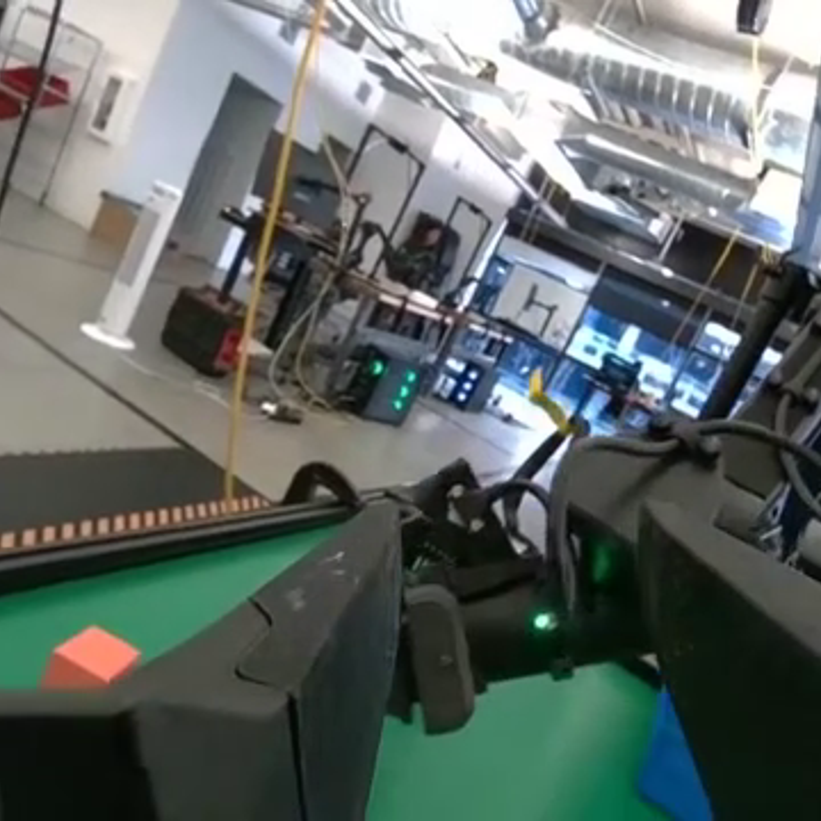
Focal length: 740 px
| gap fingertips the red block at x=96, y=657 (cm) | 31 |
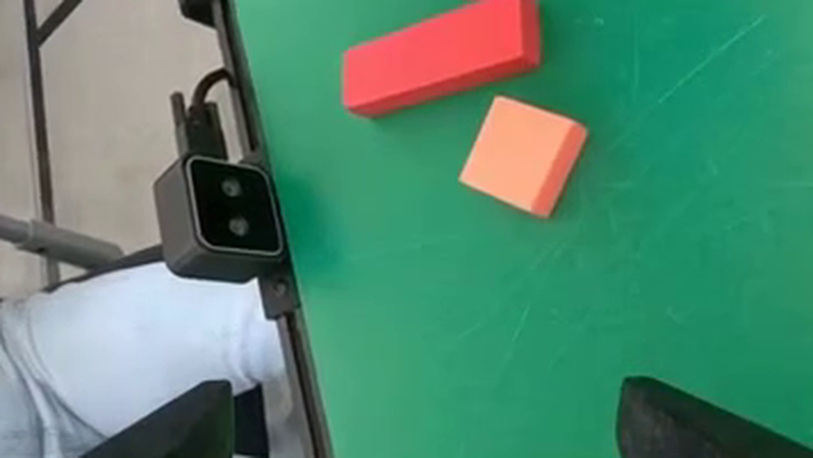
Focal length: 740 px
| gap fingertips the red bar at x=467, y=48 (cm) | 18 |
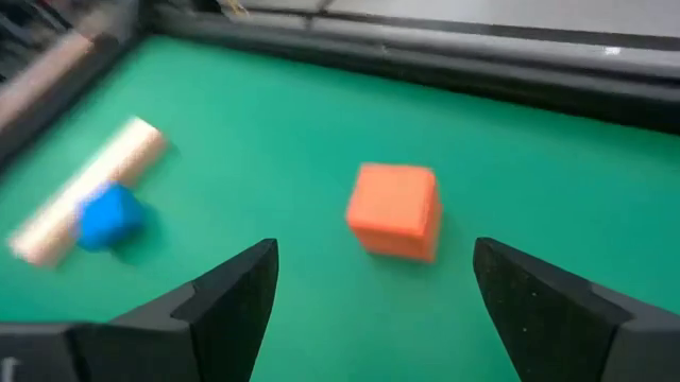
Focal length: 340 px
| gap fingertips the blue cube at x=112, y=212 (cm) | 18 |
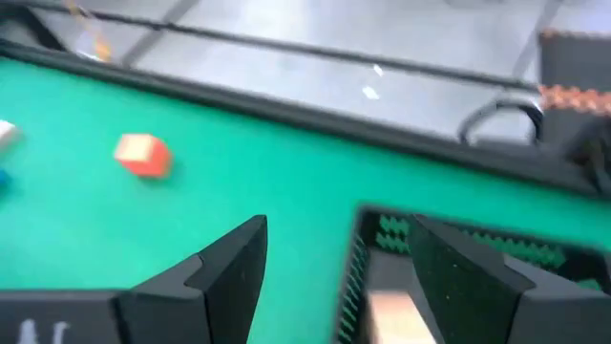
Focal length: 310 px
| gap fingertips the red bar block at x=143, y=154 (cm) | 25 |
